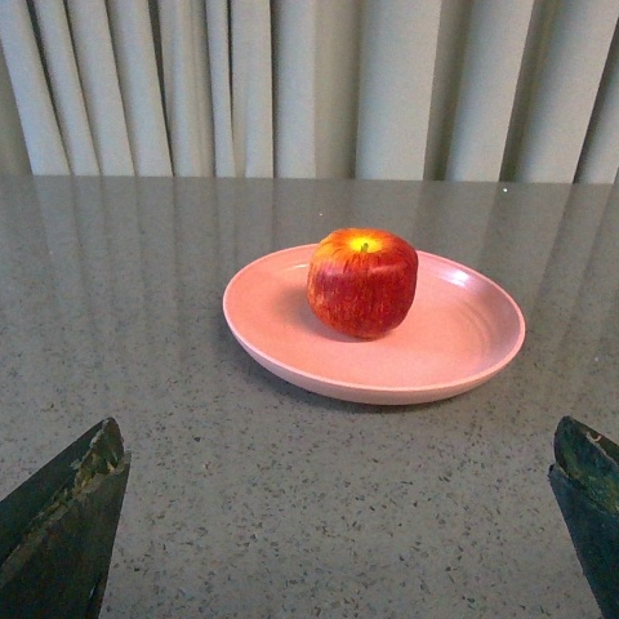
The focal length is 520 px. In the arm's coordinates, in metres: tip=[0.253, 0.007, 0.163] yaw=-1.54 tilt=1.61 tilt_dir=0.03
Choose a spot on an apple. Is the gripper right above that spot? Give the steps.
Apple: pixel (361, 283)
Where the gripper would land: below the picture
Error right in the picture ~ 0.040 m
Error up in the picture ~ 0.202 m
Picture right, in the arm's axes = (cos(yaw), sin(yaw)) = (cos(-1.54), sin(-1.54)) = (0.031, -1.000)
Picture up, in the arm's axes = (-sin(yaw), cos(yaw)) = (1.000, 0.031)
Move = error right * picture right + error up * picture up = 0.040 * (0.031, -1.000) + 0.202 * (1.000, 0.031) = (0.203, -0.034) m
Target = tip + move = (0.253, 0.007) + (0.203, -0.034) = (0.456, -0.027) m
Length of the move = sqrt(0.203**2 + (-0.034)**2) = 0.206 m
Lined up (within 0.02 m)? 0.206 >= 0.02, so no
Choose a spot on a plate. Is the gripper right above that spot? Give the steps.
Plate: pixel (458, 338)
Where the gripper would land: below the picture
Error right in the picture ~ 0.113 m
Error up in the picture ~ 0.220 m
Picture right, in the arm's axes = (cos(yaw), sin(yaw)) = (cos(-1.54), sin(-1.54)) = (0.031, -1.000)
Picture up, in the arm's axes = (-sin(yaw), cos(yaw)) = (1.000, 0.031)
Move = error right * picture right + error up * picture up = 0.113 * (0.031, -1.000) + 0.220 * (1.000, 0.031) = (0.224, -0.106) m
Target = tip + move = (0.253, 0.007) + (0.224, -0.106) = (0.477, -0.099) m
Length of the move = sqrt(0.224**2 + (-0.106)**2) = 0.248 m
Lined up (within 0.02 m)? 0.248 >= 0.02, so no
